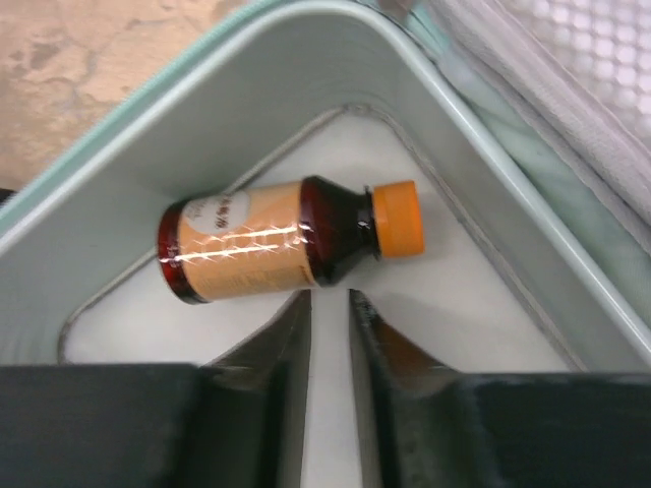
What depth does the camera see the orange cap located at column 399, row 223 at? 14.1 centimeters
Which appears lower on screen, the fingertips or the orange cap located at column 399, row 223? the fingertips
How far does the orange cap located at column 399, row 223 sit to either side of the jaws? 2.4 centimeters to the right
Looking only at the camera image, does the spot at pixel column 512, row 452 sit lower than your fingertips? yes
